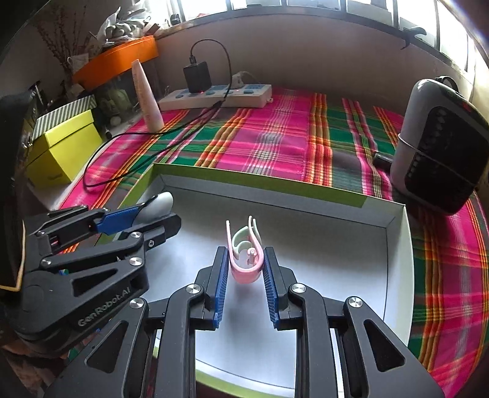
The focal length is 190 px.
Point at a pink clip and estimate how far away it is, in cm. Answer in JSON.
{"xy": [243, 275], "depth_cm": 11.0}
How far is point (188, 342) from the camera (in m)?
0.048
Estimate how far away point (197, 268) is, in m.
0.141
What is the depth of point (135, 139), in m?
0.305
